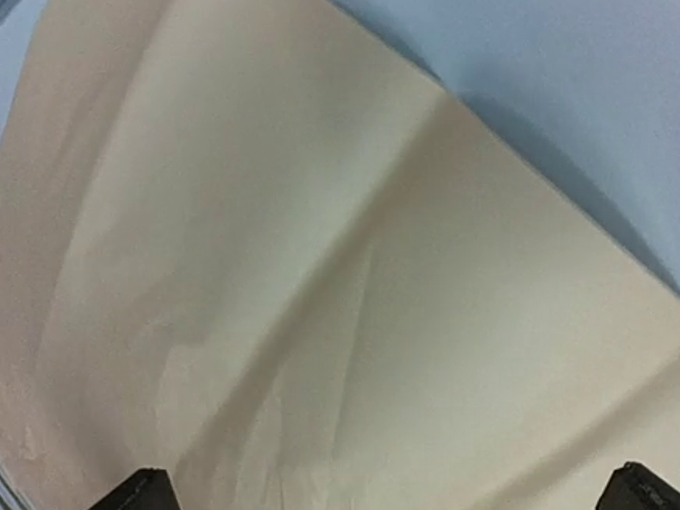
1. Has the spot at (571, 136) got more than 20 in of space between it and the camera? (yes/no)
no
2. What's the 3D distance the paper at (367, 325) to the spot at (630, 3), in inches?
Somewhere around 7.0 in.
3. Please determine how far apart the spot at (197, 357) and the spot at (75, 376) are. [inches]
Close to 5.4 in.
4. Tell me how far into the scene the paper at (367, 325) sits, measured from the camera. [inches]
Looks like 9.6 in.
